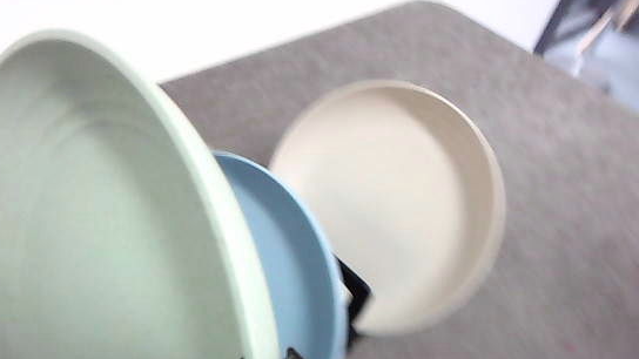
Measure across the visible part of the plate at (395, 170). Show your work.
Real size ≈ 19.5 cm
Edges: (342, 88), (460, 305)
Apparent size = √((460 - 342)² + (305 - 88)²) = 247 px
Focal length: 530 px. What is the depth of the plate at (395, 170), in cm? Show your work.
Distance from the camera = focal length × real size / apparent size = 530 × 19.5 / 247 = 41.8 cm
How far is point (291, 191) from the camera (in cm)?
30.2
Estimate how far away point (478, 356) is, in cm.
48.2
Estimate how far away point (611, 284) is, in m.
0.563
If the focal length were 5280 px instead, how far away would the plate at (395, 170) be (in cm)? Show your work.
Distance from the camera = focal length × real size / apparent size = 5280 × 19.5 / 247 = 416.8 cm
